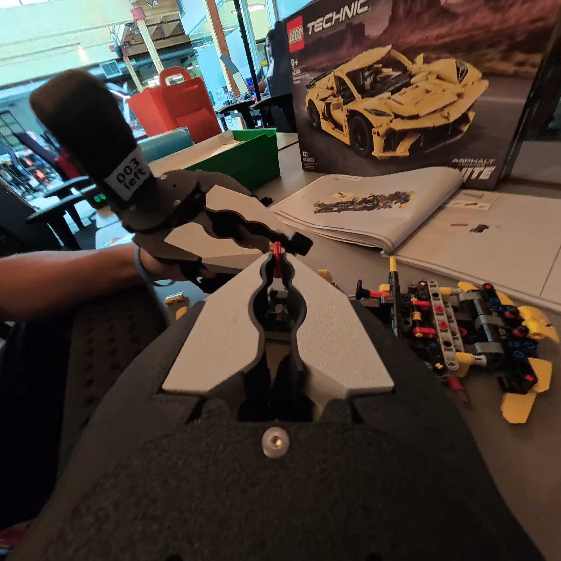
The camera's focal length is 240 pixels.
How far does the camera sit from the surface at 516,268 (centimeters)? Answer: It's about 22.8 centimeters away.
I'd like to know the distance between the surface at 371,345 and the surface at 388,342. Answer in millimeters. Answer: roughly 6 millimeters
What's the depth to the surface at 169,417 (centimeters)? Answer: 5.8 centimeters from the camera.
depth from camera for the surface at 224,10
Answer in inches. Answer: 179.6 inches from the camera.
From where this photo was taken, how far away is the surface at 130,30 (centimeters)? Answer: 483.6 centimeters from the camera.
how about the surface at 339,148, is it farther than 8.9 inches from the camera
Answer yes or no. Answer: Yes.
